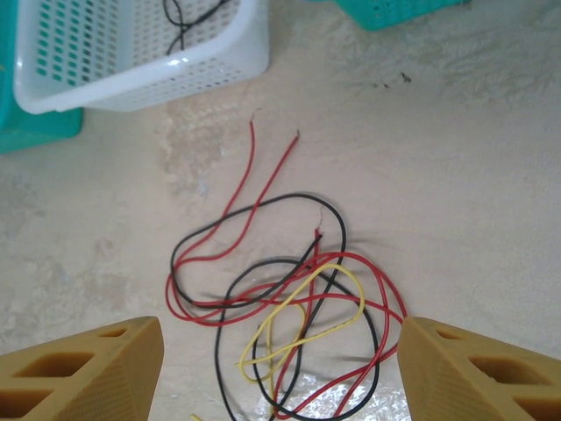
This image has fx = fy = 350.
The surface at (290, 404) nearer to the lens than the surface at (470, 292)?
No.
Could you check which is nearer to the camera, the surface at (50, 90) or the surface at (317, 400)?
The surface at (50, 90) and the surface at (317, 400) differ in depth, and the closer of them is the surface at (317, 400).
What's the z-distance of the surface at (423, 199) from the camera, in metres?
The distance between the camera and the surface at (423, 199) comes out to 0.269 m.
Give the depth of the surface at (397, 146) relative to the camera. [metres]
The camera sees the surface at (397, 146) at a depth of 0.282 m.
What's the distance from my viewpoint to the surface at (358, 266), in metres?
The photo places the surface at (358, 266) at a depth of 0.284 m.
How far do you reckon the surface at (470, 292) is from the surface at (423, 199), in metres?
The estimated distance from the surface at (423, 199) to the surface at (470, 292) is 0.075 m.
